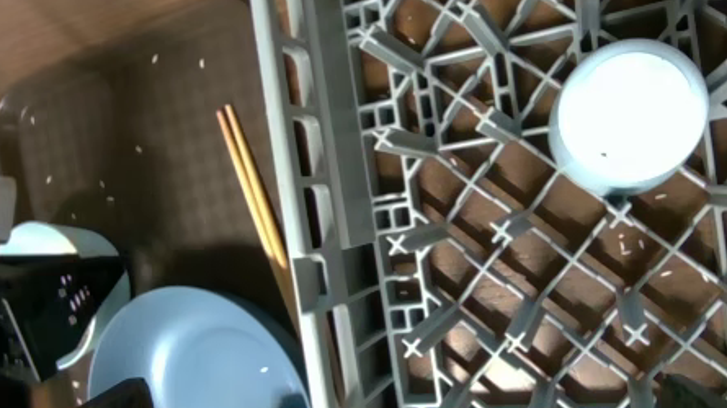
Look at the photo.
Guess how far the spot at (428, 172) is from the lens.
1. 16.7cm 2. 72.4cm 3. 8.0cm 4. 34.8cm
4. 34.8cm
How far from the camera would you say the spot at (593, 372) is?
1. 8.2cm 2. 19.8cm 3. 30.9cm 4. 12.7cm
3. 30.9cm
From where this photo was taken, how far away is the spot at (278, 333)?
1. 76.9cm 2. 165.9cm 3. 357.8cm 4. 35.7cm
4. 35.7cm
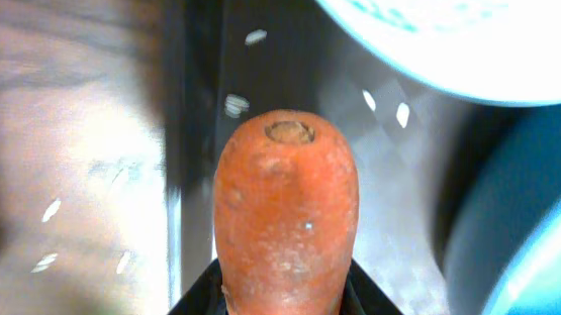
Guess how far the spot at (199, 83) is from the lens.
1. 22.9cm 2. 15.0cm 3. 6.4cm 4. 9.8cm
4. 9.8cm
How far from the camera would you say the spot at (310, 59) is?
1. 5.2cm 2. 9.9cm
2. 9.9cm
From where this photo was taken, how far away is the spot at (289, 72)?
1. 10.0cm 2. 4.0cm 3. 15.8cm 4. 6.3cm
1. 10.0cm
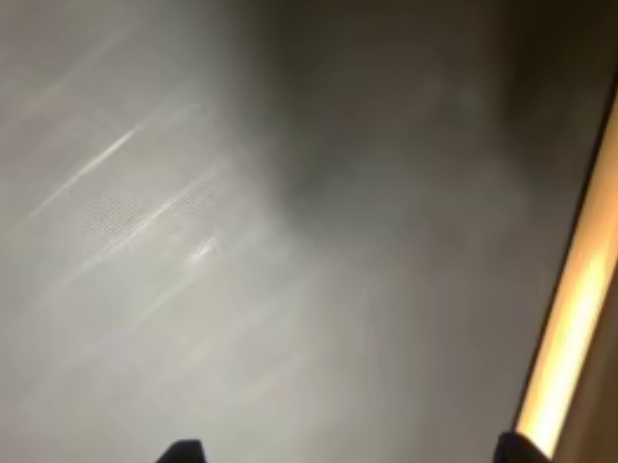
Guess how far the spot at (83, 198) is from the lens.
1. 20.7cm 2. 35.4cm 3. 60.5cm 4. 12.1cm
4. 12.1cm
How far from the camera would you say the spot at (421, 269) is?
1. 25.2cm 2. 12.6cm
2. 12.6cm
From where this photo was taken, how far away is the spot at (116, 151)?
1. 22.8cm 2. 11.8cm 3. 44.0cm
2. 11.8cm
